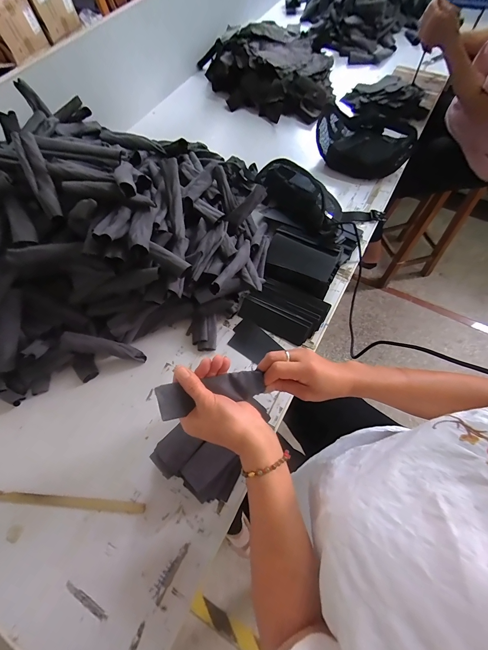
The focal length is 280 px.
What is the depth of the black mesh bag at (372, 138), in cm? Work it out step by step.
Edges: (315, 131), (411, 154)
Actual size ~ 27.9 cm
Size in pixels = sqrt((411 - 315)**2 + (154 - 131)**2) = 99 px
Depth = focal length * actual size / size in pixels = 280 * 27.9 / 99 = 78.9 cm
